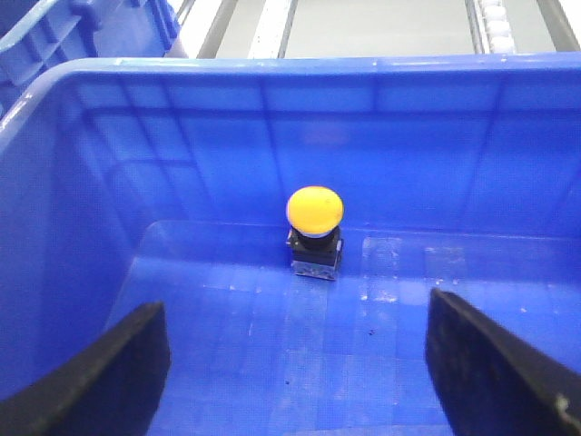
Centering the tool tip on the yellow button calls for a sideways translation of 1.3cm right.
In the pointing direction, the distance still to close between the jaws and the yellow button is 18.5cm.
